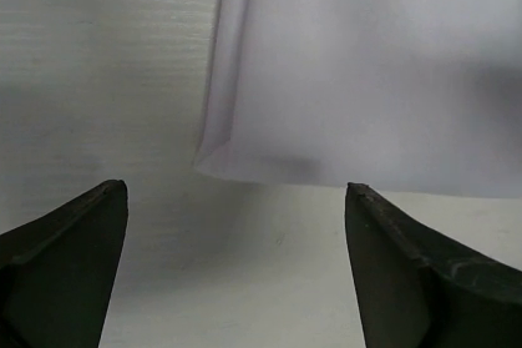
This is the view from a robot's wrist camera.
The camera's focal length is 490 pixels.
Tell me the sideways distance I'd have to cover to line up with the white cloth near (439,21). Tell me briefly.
I'd say 7.6 cm right.
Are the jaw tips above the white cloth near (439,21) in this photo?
No.
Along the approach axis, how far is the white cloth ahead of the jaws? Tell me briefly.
7.0 cm along the approach axis.
